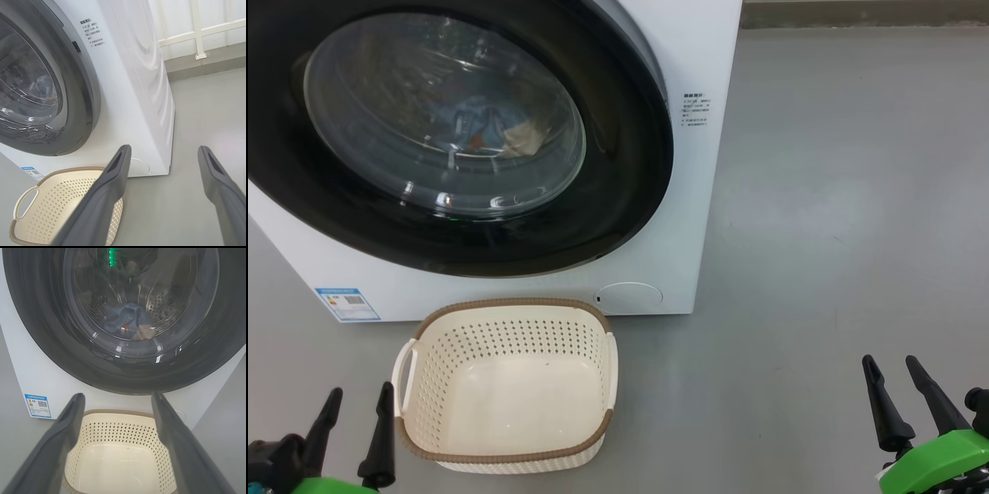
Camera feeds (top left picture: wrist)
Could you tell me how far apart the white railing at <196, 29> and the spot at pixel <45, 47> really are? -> 892 mm
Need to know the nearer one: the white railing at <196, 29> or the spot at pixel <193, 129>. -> the spot at pixel <193, 129>
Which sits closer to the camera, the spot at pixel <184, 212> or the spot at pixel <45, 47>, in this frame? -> the spot at pixel <45, 47>
